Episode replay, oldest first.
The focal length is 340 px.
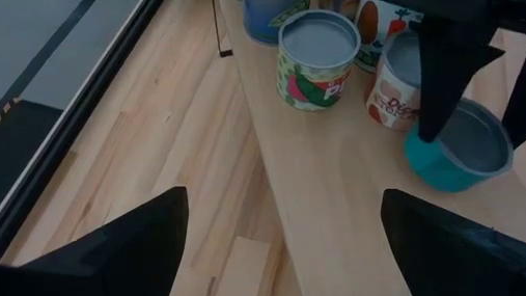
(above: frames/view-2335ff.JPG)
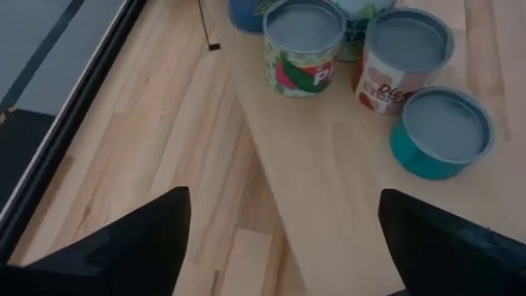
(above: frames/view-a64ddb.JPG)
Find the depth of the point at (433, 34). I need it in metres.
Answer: 0.261 m
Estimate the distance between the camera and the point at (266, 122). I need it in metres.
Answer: 0.288 m
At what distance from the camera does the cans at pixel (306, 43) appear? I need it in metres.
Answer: 0.261 m
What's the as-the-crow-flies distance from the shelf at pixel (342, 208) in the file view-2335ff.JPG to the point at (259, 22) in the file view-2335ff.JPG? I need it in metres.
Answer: 0.183 m
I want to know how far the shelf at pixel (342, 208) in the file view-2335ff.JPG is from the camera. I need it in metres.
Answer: 0.258 m
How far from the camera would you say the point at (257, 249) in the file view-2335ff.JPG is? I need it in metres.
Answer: 0.387 m
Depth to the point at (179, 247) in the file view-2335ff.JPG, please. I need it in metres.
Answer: 0.097 m
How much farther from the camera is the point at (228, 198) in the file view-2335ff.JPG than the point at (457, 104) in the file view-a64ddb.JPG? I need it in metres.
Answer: 0.158 m
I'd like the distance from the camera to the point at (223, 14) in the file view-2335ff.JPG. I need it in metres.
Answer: 0.363 m
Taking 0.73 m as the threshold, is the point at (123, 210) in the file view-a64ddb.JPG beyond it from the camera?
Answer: no
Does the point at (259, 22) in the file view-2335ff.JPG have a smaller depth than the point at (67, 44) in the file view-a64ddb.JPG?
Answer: yes
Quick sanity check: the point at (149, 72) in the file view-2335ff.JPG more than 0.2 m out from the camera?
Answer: yes
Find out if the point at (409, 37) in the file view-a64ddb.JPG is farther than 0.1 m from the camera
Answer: yes
